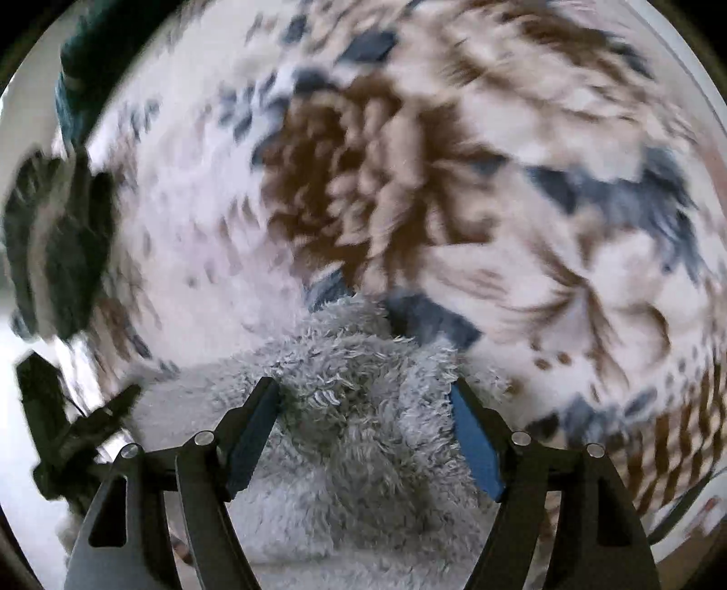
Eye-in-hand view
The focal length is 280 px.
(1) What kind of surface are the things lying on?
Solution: A flower-patterned fabric cover
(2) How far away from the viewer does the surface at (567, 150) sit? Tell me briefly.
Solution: Depth: 8.2 centimetres.
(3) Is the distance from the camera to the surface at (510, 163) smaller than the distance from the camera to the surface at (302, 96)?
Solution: yep
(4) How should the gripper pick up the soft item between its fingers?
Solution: Pinch a raised fold and lift gently
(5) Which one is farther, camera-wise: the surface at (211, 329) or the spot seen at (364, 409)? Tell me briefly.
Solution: The surface at (211, 329) is further.
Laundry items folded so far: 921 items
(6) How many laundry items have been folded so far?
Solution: 921 items
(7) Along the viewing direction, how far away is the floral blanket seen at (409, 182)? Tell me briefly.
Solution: About 10.9 centimetres.
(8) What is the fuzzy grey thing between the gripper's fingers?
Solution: A piece of fluffy cloth
